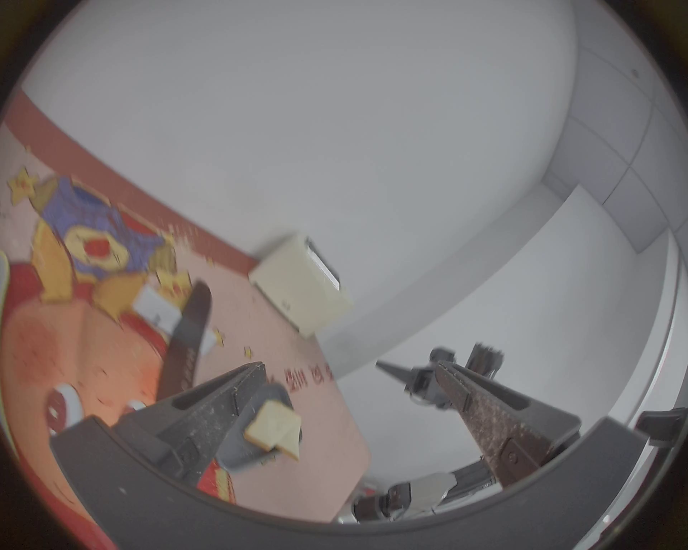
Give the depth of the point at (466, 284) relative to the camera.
115.3 centimeters
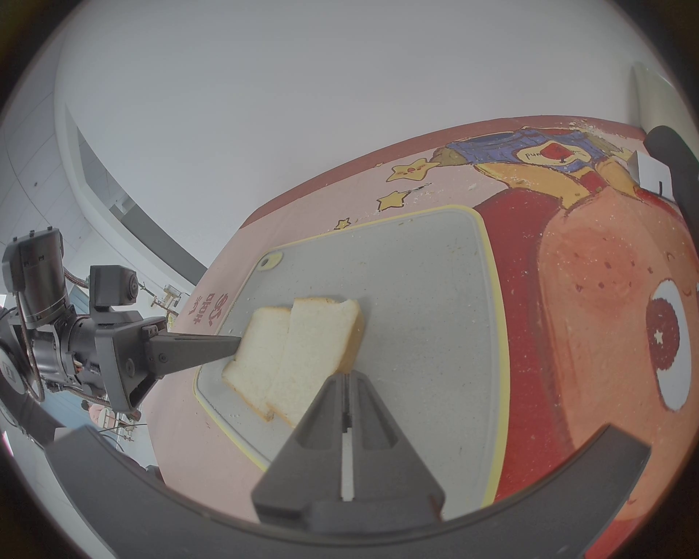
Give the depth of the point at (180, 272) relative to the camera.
182.2 centimeters
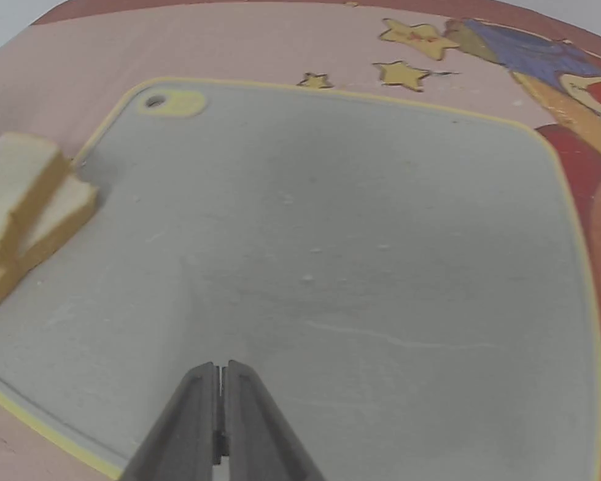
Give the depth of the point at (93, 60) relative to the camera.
20.8 centimeters
